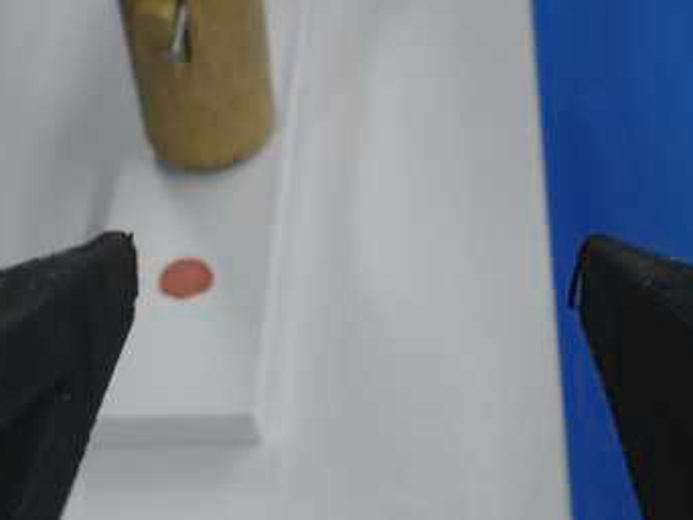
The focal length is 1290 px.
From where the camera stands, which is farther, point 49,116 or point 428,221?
point 49,116

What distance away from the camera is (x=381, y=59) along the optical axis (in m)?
0.472

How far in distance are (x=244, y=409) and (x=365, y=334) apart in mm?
52

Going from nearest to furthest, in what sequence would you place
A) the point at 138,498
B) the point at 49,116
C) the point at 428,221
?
the point at 138,498
the point at 428,221
the point at 49,116

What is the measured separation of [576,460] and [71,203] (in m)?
0.194

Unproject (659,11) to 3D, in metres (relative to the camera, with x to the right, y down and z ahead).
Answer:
(0.116, -0.092, 0.475)

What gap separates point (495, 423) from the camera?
14.73 inches

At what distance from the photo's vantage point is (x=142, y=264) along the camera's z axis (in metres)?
0.402

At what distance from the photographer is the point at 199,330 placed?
0.384 m

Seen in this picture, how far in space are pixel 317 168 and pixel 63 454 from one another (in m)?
0.304

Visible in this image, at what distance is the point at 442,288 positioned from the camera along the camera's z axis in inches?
15.97

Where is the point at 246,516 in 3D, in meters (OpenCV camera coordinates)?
(-0.028, 0.072, 0.364)

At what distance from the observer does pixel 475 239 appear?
1.365 ft

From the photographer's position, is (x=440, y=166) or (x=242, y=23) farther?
(x=440, y=166)

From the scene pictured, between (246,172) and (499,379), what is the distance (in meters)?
0.108

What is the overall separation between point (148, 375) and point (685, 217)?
0.178 metres

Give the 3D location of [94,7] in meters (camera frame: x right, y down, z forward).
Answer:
(-0.100, -0.101, 0.509)

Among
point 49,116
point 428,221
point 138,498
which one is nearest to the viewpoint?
point 138,498

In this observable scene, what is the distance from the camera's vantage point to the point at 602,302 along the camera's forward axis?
0.153 m

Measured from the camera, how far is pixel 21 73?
48.9 cm

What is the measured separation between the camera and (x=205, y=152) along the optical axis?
1.360 feet

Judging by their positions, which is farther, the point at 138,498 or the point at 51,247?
the point at 51,247

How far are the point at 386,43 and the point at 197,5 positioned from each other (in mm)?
122
